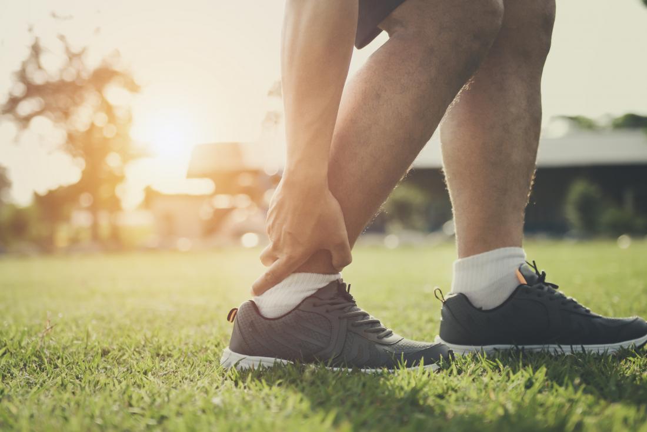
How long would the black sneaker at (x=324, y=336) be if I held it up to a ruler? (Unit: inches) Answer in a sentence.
Judging from the image, the black sneaker at (x=324, y=336) is about 10.7 in long.
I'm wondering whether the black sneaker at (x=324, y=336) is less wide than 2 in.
no
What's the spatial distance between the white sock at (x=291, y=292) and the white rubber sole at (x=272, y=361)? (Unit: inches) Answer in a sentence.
The white sock at (x=291, y=292) and the white rubber sole at (x=272, y=361) sit about 3.5 in from each other.
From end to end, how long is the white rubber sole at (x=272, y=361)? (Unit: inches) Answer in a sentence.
Based on the photo, the length of the white rubber sole at (x=272, y=361) is estimated at 10.9 in.
